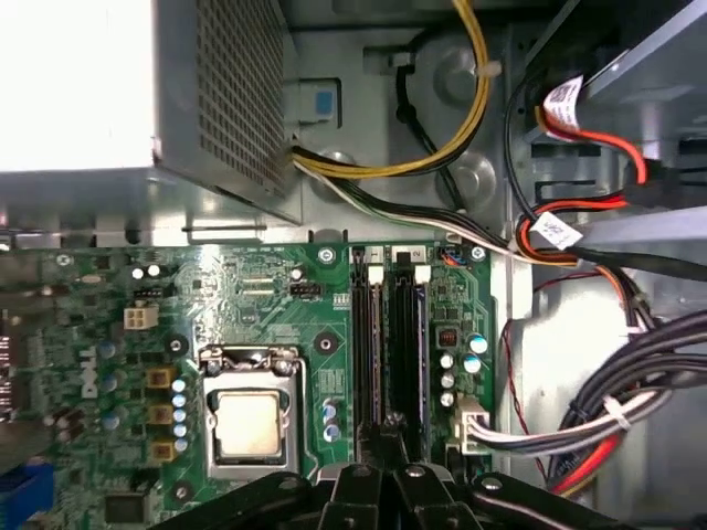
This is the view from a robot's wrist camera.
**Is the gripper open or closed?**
The gripper looks closed.

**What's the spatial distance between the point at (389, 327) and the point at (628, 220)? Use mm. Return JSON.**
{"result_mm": 112}

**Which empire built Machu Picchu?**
The Inca Empire

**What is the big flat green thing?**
A computer motherboard

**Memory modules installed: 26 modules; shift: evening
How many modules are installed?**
26 modules

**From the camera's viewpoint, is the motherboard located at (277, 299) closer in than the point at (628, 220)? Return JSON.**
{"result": false}

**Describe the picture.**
A black gripper reaches over a green Dell motherboard inside an open computer case, with a metal power supply and bundles of cables around it.

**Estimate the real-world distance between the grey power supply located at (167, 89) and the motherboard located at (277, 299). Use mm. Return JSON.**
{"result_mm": 147}

